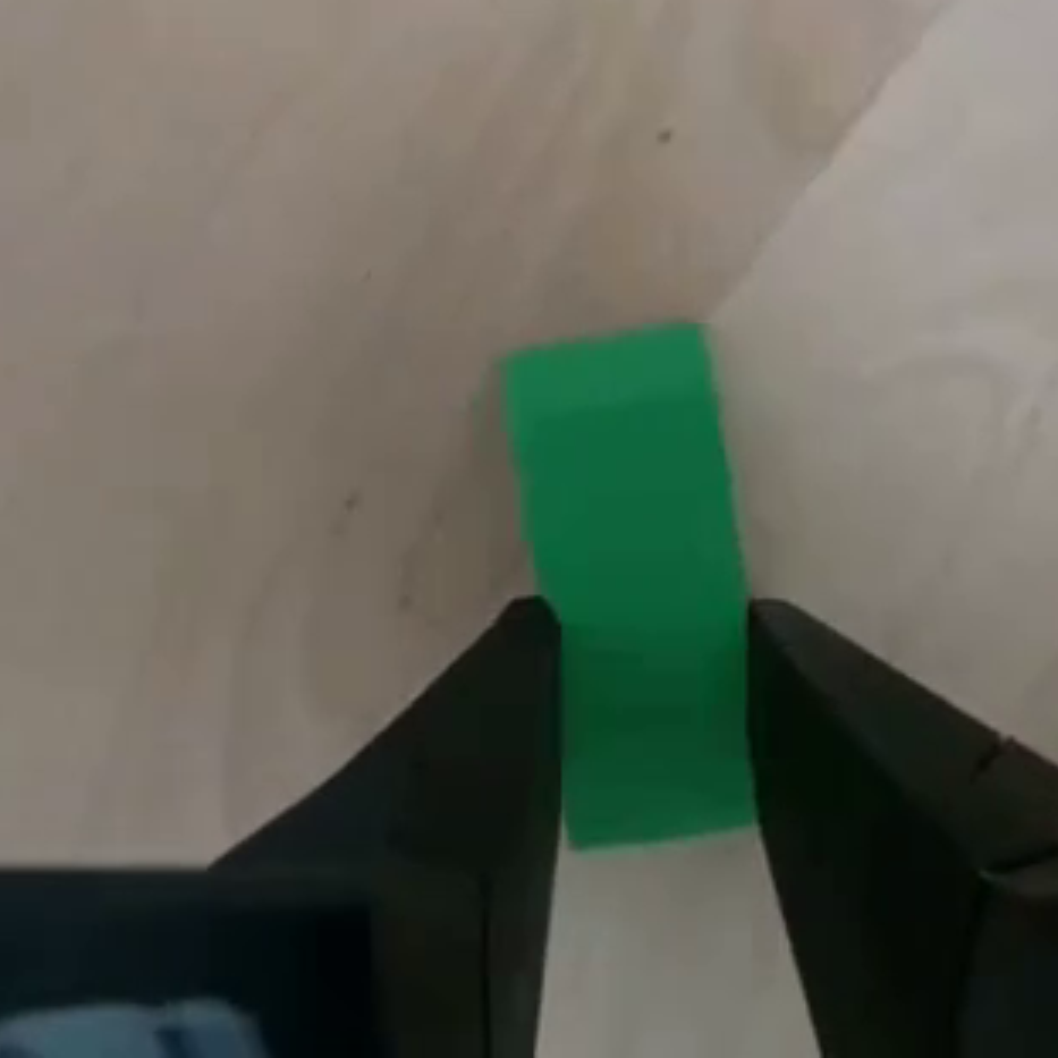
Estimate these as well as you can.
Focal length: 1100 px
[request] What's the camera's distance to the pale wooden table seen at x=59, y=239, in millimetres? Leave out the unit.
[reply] 115
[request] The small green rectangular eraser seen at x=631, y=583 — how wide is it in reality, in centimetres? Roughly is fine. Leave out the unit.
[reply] 2
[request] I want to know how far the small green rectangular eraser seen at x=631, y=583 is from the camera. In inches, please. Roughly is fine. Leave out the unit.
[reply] 4
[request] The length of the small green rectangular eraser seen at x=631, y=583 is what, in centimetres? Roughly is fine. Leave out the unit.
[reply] 5
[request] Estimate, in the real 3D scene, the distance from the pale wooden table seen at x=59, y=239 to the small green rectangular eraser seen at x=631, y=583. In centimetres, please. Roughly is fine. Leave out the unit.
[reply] 7
